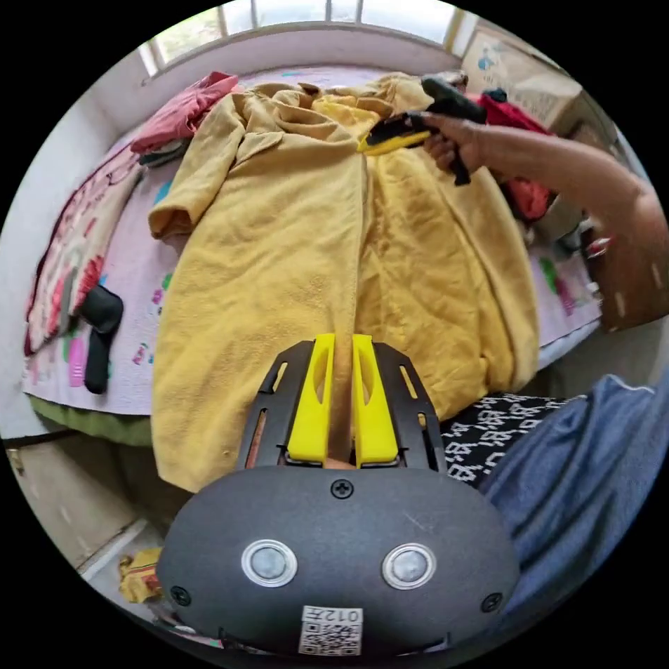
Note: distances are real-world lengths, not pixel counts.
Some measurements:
- the spot at pixel (492, 350)–the spot at pixel (180, 255) distance: 48.6 centimeters
- farther one between the spot at pixel (402, 199) and the spot at pixel (492, 350): The spot at pixel (402, 199)
- range to the spot at pixel (225, 184): 24.7 centimeters
- the spot at pixel (462, 209) → the spot at pixel (225, 184) length: 41.8 centimeters
- the spot at pixel (379, 288) depth value: 23.5 centimeters
- measured depth of the spot at pixel (180, 255): 24.5 centimeters
- the spot at pixel (186, 229) camera depth: 24.3 centimeters
- distance from camera to the spot at pixel (462, 209): 27.5 centimeters
